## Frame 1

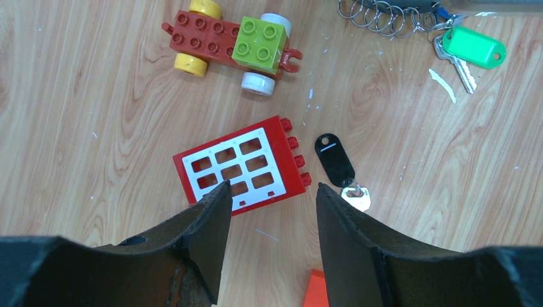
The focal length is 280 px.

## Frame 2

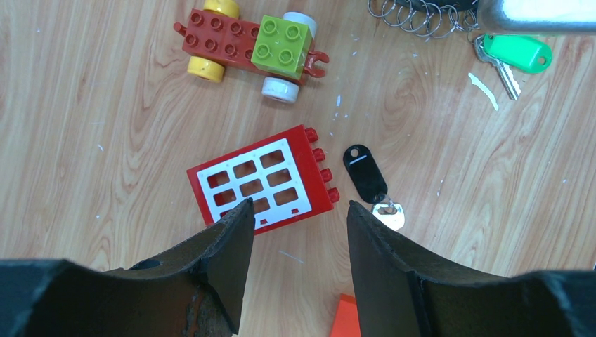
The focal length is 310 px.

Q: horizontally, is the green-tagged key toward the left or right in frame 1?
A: right
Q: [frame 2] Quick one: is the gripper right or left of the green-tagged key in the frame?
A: left
